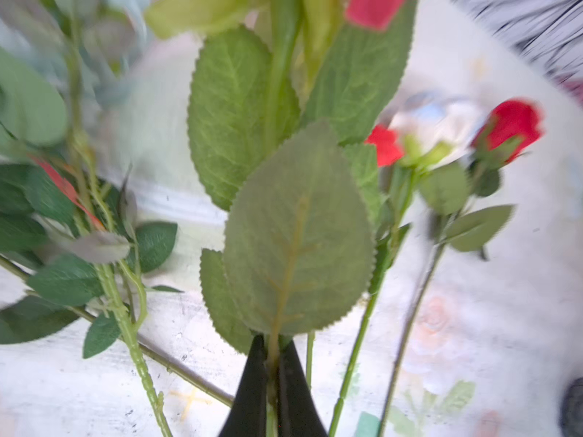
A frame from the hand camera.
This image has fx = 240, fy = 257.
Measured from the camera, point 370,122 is 8 cm away.
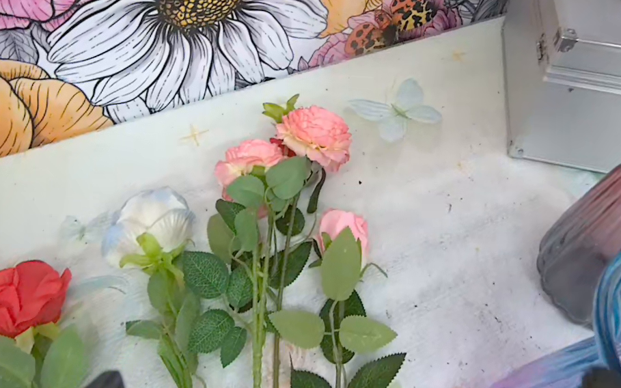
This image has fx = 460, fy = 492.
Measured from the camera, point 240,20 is 55 cm away.
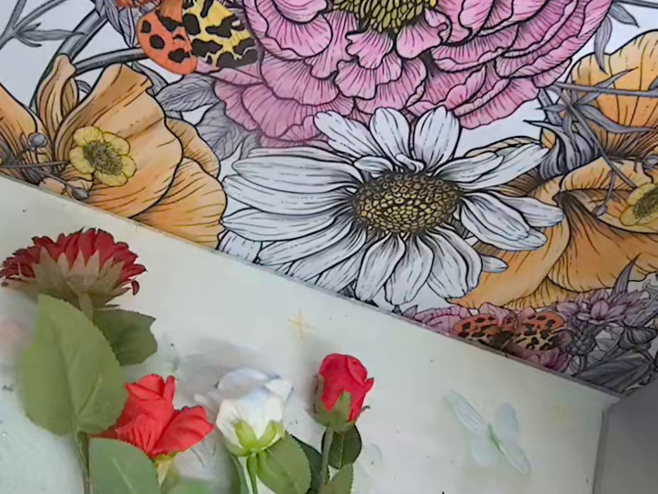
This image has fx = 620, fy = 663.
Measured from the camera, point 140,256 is 56 cm away.
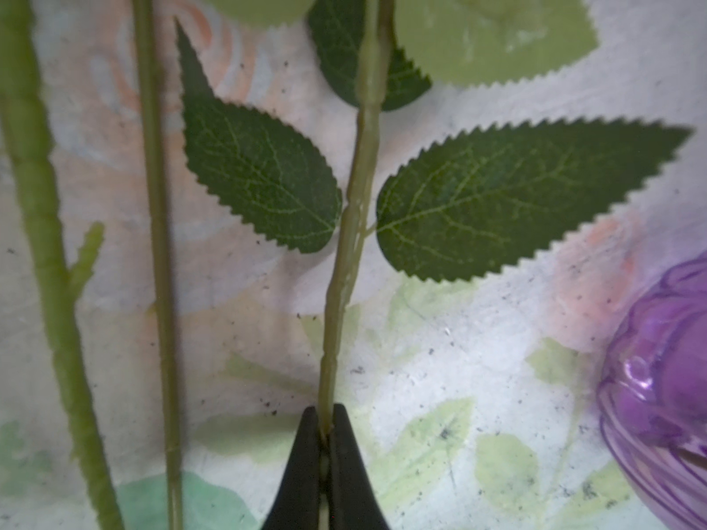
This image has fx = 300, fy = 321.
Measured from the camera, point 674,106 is 11 cm away.
